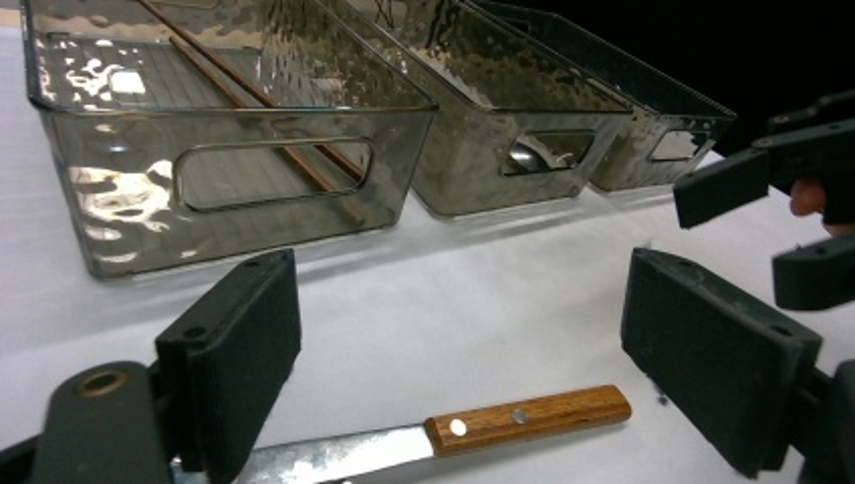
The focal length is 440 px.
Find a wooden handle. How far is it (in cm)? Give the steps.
Pixel: (466, 430)
Edge pixels: (524, 402), (531, 437)
Span in pixels = sqrt((531 - 524)^2 + (437 - 402)^2) = 36 px
True span: about 1.3 cm
Depth = focal length * true span / span in pixels = 440 * 1.3 / 36 = 15.9 cm
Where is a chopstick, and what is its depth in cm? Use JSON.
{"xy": [347, 166], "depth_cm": 27.1}
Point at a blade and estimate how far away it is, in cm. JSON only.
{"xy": [337, 458], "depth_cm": 13.9}
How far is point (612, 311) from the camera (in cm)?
25.7
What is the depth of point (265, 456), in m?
0.132
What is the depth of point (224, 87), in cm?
31.5
